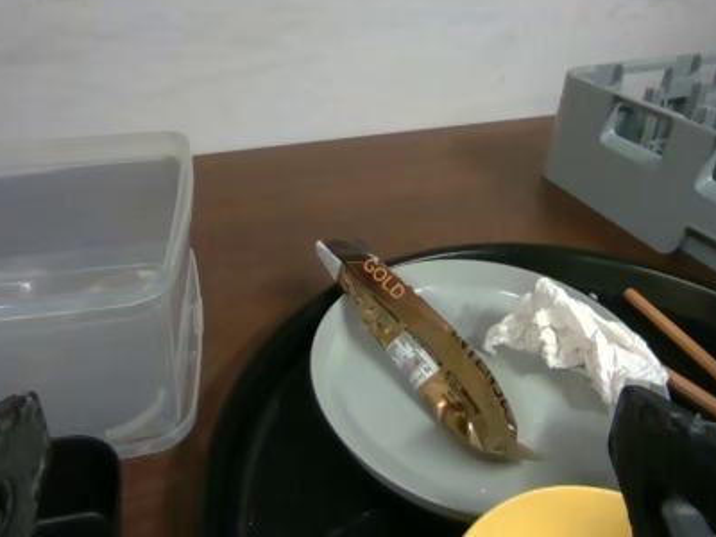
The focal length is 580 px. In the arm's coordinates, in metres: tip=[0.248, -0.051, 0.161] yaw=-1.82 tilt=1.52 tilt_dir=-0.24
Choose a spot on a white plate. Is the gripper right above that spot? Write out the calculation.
White plate: pixel (407, 450)
Going straight down, the gripper lands: below the image
Error right in the image: about 0.036 m
Error up in the image: about 0.132 m
Image right, in the arm's axes = (cos(yaw), sin(yaw)) = (cos(-1.82), sin(-1.82)) = (-0.247, -0.969)
Image up, in the arm's axes = (-sin(yaw), cos(yaw)) = (0.969, -0.247)
Move = error right * image right + error up * image up = 0.036 * (-0.247, -0.969) + 0.132 * (0.969, -0.247) = (0.119, -0.067) m
New position = tip + move = (0.248, -0.051) + (0.119, -0.067) = (0.367, -0.118) m
Length of the move = sqrt(0.119^2 + (-0.067)^2) = 0.137 m
Lined up (within 0.02 m)? 0.137 >= 0.02, so no
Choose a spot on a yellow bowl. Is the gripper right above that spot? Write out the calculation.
Yellow bowl: pixel (561, 511)
Going straight down, the gripper lands: below the image
Error right in the image: about 0.086 m
Error up in the image: about 0.071 m
Image right, in the arm's axes = (cos(yaw), sin(yaw)) = (cos(-1.82), sin(-1.82)) = (-0.247, -0.969)
Image up, in the arm's axes = (-sin(yaw), cos(yaw)) = (0.969, -0.247)
Move = error right * image right + error up * image up = 0.086 * (-0.247, -0.969) + 0.071 * (0.969, -0.247) = (0.048, -0.101) m
New position = tip + move = (0.248, -0.051) + (0.048, -0.101) = (0.296, -0.152) m
Length of the move = sqrt(0.048^2 + (-0.101)^2) = 0.112 m
Lined up (within 0.02 m)? 0.112 >= 0.02, so no
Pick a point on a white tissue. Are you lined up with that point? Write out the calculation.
White tissue: pixel (554, 328)
Going straight down, the gripper lands: below the image
Error right in the image: about 0.121 m
Error up in the image: about 0.187 m
Image right, in the arm's axes = (cos(yaw), sin(yaw)) = (cos(-1.82), sin(-1.82)) = (-0.247, -0.969)
Image up, in the arm's axes = (-sin(yaw), cos(yaw)) = (0.969, -0.247)
Move = error right * image right + error up * image up = 0.121 * (-0.247, -0.969) + 0.187 * (0.969, -0.247) = (0.151, -0.163) m
New position = tip + move = (0.248, -0.051) + (0.151, -0.163) = (0.399, -0.214) m
Length of the move = sqrt(0.151^2 + (-0.163)^2) = 0.222 m
Lined up (within 0.02 m)? 0.222 >= 0.02, so no
